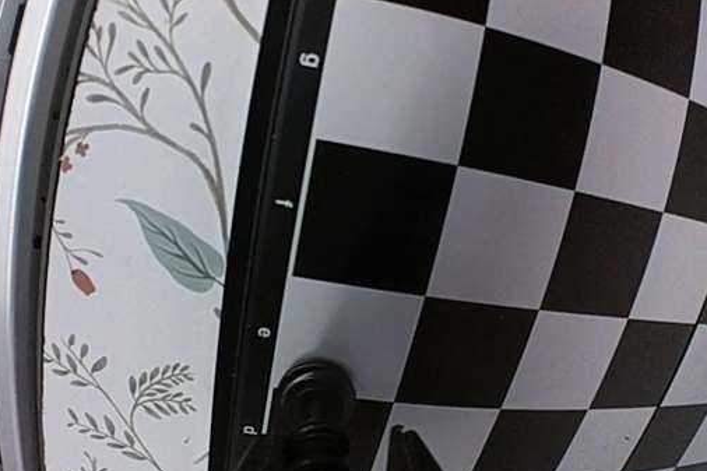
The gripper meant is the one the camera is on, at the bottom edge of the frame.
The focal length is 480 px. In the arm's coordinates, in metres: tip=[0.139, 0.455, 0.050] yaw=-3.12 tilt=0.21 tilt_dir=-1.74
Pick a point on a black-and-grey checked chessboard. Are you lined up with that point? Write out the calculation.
Black-and-grey checked chessboard: pixel (533, 253)
Going straight down, the gripper lands at: (335, 451)
Gap right in the picture ≈ 0.050 m
Gap up in the picture ≈ 0.035 m
Picture right, in the arm's axes = (cos(yaw), sin(yaw)) = (cos(-3.12), sin(-3.12)) = (-1.000, -0.022)
Picture up, in the arm's axes = (-sin(yaw), cos(yaw)) = (0.022, -1.000)
Move = gap right × picture right + gap up × picture up = 0.050 × (-1.000, -0.022) + 0.035 × (0.022, -1.000) = (-0.049, -0.036) m
New position = tip + move = (0.139, 0.455) + (-0.049, -0.036) = (0.090, 0.419) m
Distance to move = √((-0.049)² + (-0.036)²) = 0.061 m
Lined up (within 0.02 m)? 0.061 ≥ 0.02, so no
